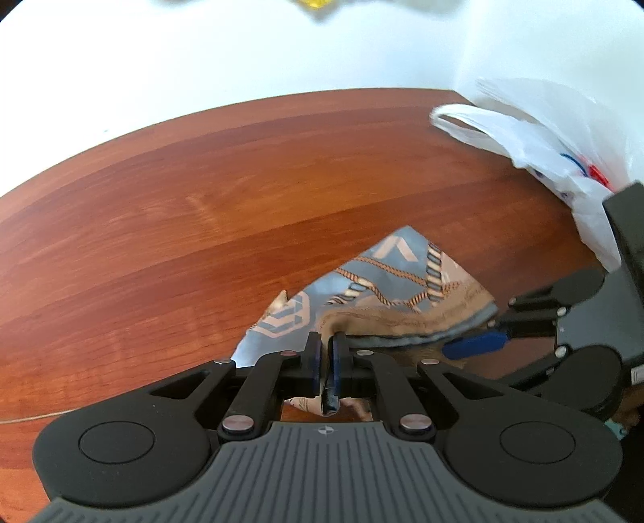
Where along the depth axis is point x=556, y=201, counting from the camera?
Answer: It's 17.2 in away.
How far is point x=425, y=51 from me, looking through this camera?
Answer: 20.6 in from the camera.
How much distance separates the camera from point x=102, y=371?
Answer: Close to 8.1 in.
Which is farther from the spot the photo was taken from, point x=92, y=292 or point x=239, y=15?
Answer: Farther: point x=239, y=15
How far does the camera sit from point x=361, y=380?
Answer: That's 3.8 in.
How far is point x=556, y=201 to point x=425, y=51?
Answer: Around 16.6 in.
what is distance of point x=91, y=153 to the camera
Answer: Estimated at 15.4 in.
